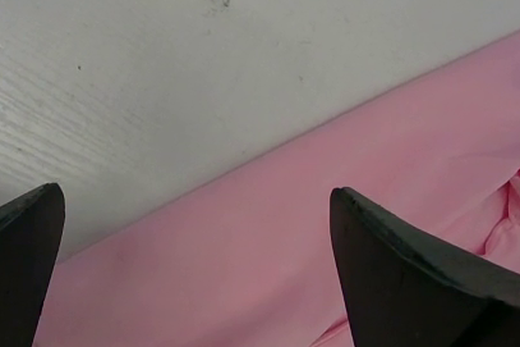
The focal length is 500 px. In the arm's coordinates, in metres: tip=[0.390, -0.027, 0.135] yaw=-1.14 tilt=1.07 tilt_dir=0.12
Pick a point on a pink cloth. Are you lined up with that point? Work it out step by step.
Pink cloth: at (320, 260)
Where the gripper would land if lowered straight down: (92, 191)
Offset right in the picture: about 0.147 m
Offset up in the picture: about -0.043 m
Picture right, in the arm's axes = (cos(yaw), sin(yaw)) = (cos(-1.14), sin(-1.14)) = (0.418, -0.909)
Picture up, in the arm's axes = (-sin(yaw), cos(yaw)) = (0.909, 0.418)
Move = offset right * picture right + offset up * picture up = 0.147 * (0.418, -0.909) + (-0.043) * (0.909, 0.418) = (0.022, -0.152) m
Goal = tip + move = (0.390, -0.027) + (0.022, -0.152) = (0.412, -0.179) m
Distance to move = sqrt(0.022^2 + (-0.152)^2) = 0.154 m
Lined up (within 0.02 m)? 0.154 >= 0.02, so no
